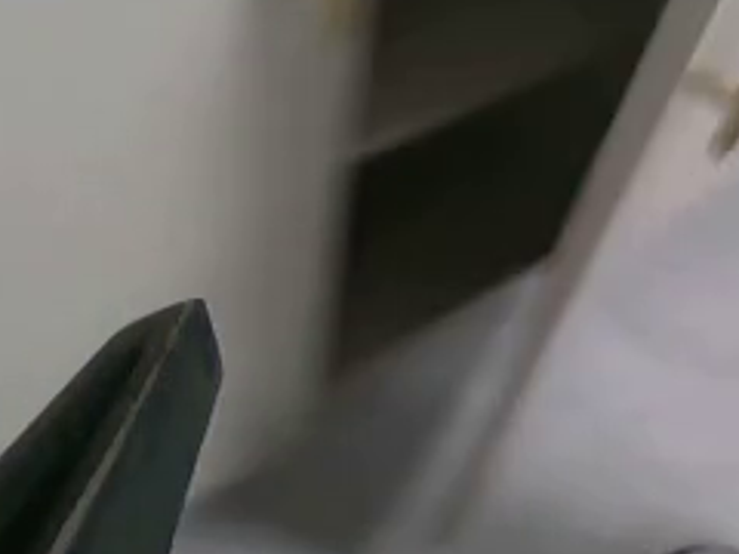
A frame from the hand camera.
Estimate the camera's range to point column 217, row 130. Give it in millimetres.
458 millimeters.
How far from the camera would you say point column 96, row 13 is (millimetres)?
370 millimeters.
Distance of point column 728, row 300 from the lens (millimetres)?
1075 millimeters.
